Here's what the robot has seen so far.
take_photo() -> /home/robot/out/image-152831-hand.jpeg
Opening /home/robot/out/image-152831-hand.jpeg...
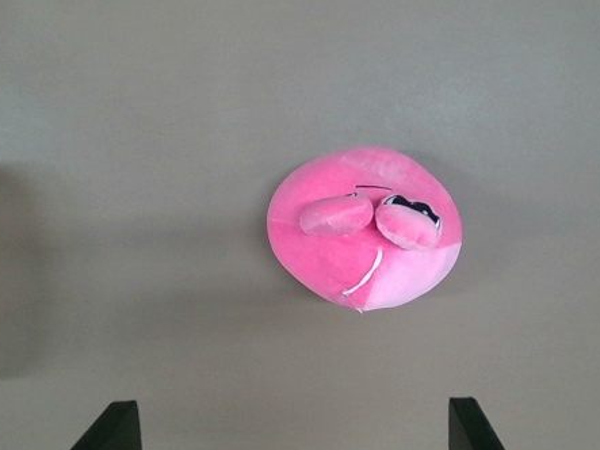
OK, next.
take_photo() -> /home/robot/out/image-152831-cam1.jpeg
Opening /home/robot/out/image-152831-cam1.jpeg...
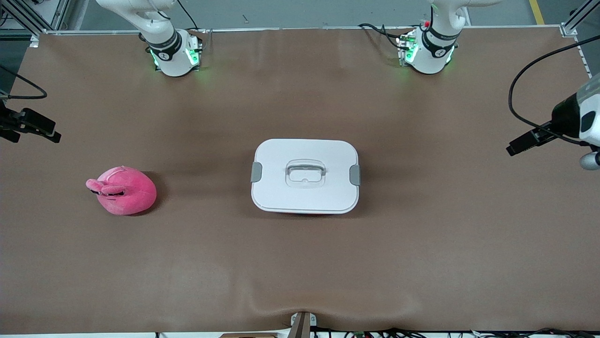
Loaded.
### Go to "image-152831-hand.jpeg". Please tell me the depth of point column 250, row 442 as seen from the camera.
63.0 centimetres

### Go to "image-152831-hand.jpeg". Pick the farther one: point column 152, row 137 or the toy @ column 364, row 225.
Point column 152, row 137

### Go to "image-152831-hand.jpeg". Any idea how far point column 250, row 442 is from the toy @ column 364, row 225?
35.1 centimetres

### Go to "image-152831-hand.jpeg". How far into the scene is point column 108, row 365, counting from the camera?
63.0 centimetres

